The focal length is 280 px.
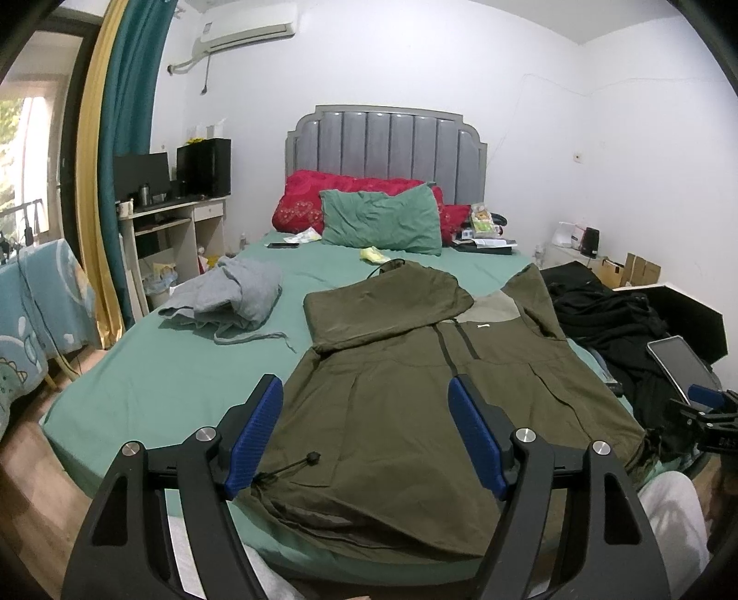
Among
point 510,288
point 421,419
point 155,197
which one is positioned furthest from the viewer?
point 155,197

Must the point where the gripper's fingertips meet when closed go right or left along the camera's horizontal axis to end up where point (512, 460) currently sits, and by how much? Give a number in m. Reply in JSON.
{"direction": "right", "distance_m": 0.041}

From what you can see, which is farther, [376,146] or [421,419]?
[376,146]

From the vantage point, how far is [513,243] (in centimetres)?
137.7

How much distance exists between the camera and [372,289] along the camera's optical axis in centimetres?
69.1

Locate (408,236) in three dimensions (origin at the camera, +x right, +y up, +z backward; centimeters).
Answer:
(19.8, 31.3, -128.3)

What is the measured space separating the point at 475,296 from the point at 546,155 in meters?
1.835

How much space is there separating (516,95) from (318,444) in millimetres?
2450

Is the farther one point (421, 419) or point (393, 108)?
point (393, 108)

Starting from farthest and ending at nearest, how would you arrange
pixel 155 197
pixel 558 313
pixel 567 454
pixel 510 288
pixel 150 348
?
pixel 155 197 > pixel 510 288 > pixel 558 313 > pixel 150 348 > pixel 567 454

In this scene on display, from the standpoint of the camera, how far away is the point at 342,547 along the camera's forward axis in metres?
0.198

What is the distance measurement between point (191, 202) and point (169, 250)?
0.406 m

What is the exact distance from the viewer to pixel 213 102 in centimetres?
154.7

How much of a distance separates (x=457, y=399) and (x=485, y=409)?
0.054 feet

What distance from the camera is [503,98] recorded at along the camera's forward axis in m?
1.539

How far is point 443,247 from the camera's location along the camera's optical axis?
145.9cm

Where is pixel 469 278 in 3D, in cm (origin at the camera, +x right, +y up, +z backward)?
(38.2, 9.6, -100.3)

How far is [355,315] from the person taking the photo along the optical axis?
61.7cm

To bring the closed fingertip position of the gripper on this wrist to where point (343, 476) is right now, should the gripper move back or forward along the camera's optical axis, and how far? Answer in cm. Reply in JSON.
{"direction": "forward", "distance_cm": 13.1}

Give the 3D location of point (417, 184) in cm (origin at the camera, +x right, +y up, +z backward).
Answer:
(30.6, 70.7, -157.2)

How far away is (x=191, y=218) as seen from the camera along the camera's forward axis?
1.486m

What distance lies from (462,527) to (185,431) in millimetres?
371

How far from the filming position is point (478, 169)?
5.850 ft

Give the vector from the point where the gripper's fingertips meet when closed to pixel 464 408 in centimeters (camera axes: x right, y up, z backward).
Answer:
(3.5, -0.2, 3.9)

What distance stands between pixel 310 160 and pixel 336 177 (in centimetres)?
30.5

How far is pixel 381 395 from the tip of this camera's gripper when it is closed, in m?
0.288

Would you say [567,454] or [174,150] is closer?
[567,454]
